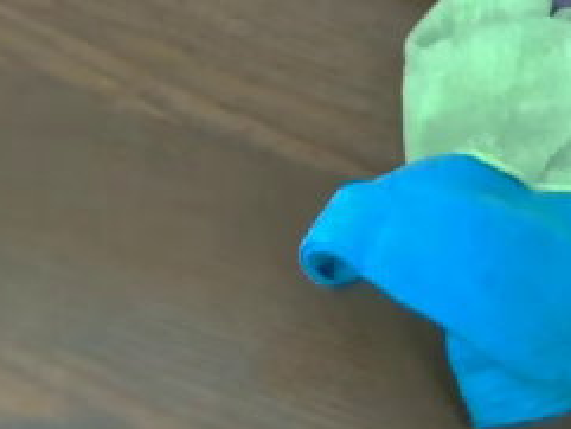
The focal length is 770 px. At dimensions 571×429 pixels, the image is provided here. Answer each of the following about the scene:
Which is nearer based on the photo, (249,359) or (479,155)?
(249,359)

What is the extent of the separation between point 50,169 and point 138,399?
141mm

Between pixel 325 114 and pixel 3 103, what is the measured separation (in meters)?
0.193

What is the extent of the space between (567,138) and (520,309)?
11.0 centimetres

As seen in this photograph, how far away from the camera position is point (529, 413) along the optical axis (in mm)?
427

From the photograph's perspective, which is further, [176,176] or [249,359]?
[176,176]

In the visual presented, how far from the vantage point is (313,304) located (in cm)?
43.2

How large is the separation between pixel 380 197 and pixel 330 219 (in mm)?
31

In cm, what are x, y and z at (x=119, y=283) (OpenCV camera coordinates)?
(-9.0, 3.8, 41.1)

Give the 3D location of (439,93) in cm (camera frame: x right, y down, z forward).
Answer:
(9.1, -7.1, 47.8)

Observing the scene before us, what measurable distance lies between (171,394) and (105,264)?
0.264ft

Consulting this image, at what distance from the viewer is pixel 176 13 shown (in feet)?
1.631

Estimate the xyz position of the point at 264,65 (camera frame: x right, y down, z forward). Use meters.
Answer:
(-0.014, -0.092, 0.495)

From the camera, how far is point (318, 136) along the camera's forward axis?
18.94 inches

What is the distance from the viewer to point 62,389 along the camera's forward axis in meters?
0.379

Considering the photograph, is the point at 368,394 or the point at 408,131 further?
the point at 408,131

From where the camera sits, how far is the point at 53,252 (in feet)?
1.345

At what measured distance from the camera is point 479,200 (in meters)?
0.417

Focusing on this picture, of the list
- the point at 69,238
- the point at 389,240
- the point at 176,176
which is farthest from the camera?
the point at 176,176

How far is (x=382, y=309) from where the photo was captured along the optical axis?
0.441 m

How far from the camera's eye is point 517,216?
0.427 meters

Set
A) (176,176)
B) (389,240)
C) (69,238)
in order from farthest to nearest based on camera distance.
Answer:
1. (176,176)
2. (69,238)
3. (389,240)

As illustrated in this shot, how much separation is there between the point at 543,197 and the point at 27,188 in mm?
300
